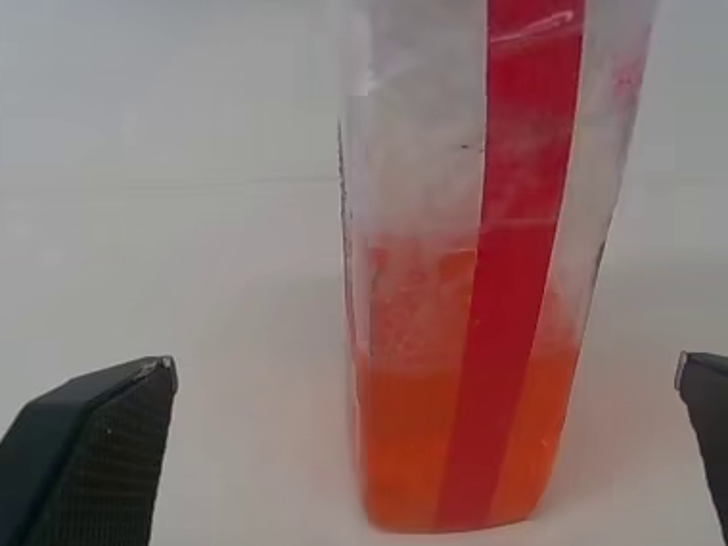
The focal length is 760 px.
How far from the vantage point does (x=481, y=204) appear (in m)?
0.12

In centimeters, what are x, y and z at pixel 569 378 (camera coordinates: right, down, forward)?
(3.9, 2.0, 14.1)

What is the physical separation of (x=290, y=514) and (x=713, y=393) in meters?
0.10

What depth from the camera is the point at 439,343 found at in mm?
131

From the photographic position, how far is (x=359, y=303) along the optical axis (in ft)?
0.42

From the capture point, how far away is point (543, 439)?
0.15 m

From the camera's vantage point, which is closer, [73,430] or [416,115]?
[73,430]

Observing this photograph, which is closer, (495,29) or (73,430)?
(73,430)

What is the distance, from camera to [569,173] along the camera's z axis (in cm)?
11.5

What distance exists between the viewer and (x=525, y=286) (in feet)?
0.41

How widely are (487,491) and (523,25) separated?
94mm

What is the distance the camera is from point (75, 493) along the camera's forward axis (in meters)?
0.07

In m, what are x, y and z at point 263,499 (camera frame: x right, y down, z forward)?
(-0.022, 0.050, 0.163)

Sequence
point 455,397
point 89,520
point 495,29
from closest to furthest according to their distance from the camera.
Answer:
point 89,520 → point 495,29 → point 455,397

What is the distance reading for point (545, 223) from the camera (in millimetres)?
119

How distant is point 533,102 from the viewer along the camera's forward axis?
0.354ft

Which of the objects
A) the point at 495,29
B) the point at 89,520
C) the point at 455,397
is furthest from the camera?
the point at 455,397

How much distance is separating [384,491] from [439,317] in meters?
0.05

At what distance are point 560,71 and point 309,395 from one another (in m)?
0.11

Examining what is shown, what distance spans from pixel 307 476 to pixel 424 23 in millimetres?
106

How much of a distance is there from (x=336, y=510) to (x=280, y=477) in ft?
0.05

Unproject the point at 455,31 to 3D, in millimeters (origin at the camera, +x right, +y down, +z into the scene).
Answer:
(12, -32, 102)
